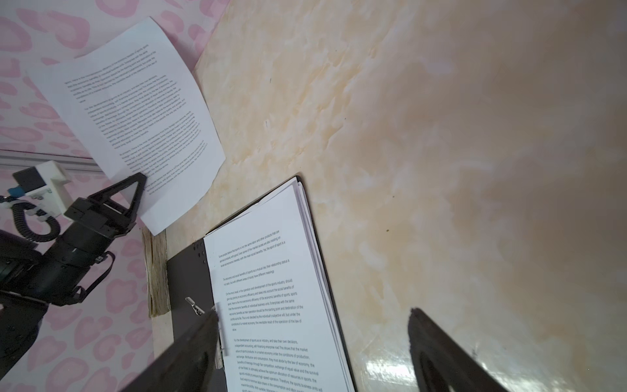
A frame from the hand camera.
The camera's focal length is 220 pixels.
Judge whether the files at x=271, y=288 lies more than 0.1 m away from the camera. Reply YES or NO. YES
From where the camera sits, does point x=533, y=366 lie nearer than point x=275, y=96? Reply YES or NO. YES
is point x=198, y=56 closer than 0.29 m to the camera
Reply YES or NO. NO
Is point x=310, y=345 nearer the camera than point x=229, y=318 is? Reply YES or NO. YES
How far is point x=421, y=290 from where the picture was taken in m? Round it. Use a full sentence. The range from the camera to point x=421, y=290 is 0.15 m.
